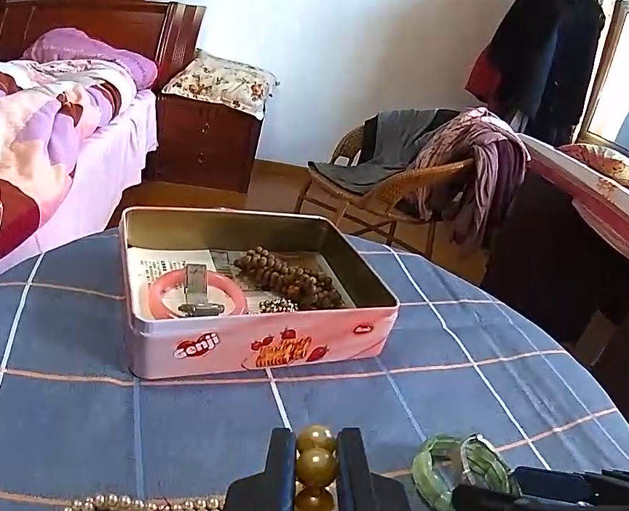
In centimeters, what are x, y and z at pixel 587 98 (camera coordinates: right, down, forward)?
(145.0, -90.7, 199.6)

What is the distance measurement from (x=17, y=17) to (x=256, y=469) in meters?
2.616

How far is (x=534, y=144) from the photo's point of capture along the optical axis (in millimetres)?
1559

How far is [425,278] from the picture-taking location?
0.480 meters

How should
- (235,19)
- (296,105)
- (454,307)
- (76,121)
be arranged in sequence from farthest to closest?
(296,105)
(235,19)
(76,121)
(454,307)

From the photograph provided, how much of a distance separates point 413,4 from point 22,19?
2.177m

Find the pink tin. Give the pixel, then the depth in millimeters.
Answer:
[258,346], 291 millimeters

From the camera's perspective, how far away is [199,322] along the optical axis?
262 mm

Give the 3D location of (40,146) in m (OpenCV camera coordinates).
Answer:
(-0.521, -0.230, 0.732)

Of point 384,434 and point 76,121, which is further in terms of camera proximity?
point 76,121

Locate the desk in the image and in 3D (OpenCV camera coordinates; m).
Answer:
(75, 407), at (-0.141, 0.085, 0.225)

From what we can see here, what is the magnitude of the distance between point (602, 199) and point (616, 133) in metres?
1.872

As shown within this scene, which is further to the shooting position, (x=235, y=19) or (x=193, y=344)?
(x=235, y=19)

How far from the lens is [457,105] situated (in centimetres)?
267.1

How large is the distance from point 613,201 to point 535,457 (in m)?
1.188

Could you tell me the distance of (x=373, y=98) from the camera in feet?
8.437

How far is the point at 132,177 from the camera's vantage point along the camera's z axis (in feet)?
5.378

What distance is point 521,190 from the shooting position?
5.391ft

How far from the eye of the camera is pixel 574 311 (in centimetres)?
166.5
